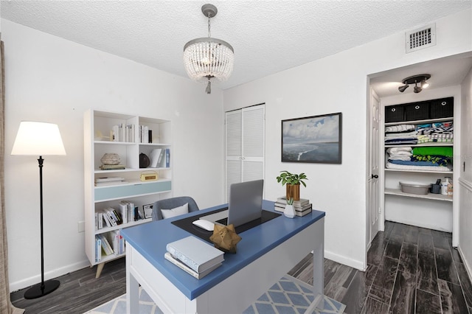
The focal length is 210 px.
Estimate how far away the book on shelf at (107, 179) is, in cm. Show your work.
Endpoints: (94, 180), (124, 179)
Actual size: about 33.9 cm
Size in the image = sqrt((124 - 94)^2 + (180 - 179)^2) = 30 px
Distance from the camera = focal length * actual size / size in the image = 210 * 33.9 / 30 = 237.3 cm
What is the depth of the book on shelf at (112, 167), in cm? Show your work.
Endpoints: (99, 167), (125, 167)
Actual size: about 29.4 cm
Size in the image = 125 - 99 = 26 px
Distance from the camera = focal length * actual size / size in the image = 210 * 29.4 / 26 = 237.5 cm
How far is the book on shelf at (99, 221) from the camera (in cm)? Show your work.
Endpoints: (98, 211), (99, 229)
Actual size: about 19.6 cm
Size in the image = sqrt((99 - 98)^2 + (229 - 211)^2) = 18 px
Distance from the camera = focal length * actual size / size in the image = 210 * 19.6 / 18 = 228.7 cm
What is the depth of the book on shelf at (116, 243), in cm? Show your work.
Endpoints: (115, 230), (119, 254)
Actual size: about 27.5 cm
Size in the image = sqrt((119 - 115)^2 + (254 - 230)^2) = 24 px
Distance from the camera = focal length * actual size / size in the image = 210 * 27.5 / 24 = 240.6 cm
